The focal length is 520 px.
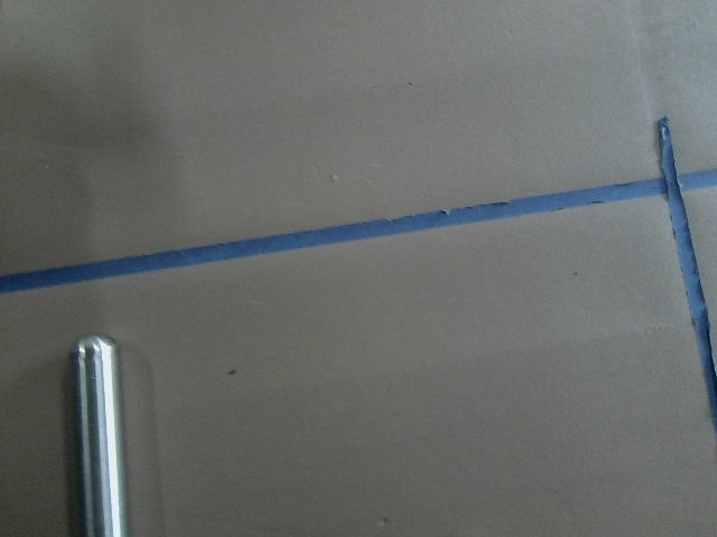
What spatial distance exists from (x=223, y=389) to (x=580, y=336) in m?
0.201

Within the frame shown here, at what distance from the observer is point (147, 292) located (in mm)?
287

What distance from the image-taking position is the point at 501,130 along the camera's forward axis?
303 millimetres

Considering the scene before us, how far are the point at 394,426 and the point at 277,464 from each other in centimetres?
6.7

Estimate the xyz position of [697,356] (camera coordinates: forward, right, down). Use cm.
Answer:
(29.6, 19.3, 4.8)

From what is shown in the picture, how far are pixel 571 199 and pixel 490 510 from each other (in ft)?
0.591

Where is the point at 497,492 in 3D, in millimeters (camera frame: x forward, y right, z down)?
(285, 76, 121)

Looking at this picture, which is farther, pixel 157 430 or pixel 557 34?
pixel 557 34

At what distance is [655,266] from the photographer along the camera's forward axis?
30.0 cm

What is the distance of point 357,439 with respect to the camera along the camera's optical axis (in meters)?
0.284

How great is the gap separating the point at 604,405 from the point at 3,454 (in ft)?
1.074

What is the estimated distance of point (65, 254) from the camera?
0.940ft

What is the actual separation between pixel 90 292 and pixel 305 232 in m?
0.122

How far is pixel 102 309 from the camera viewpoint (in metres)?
0.285

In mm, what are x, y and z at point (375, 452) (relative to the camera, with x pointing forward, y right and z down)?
(284, 9, 99)

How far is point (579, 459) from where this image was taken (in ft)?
0.944

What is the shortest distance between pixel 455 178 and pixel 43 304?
239 millimetres

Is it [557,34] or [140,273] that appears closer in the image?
[140,273]

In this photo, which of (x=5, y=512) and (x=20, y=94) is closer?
(x=5, y=512)

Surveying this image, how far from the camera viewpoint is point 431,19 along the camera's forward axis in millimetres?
307

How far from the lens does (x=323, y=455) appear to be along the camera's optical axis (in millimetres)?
283
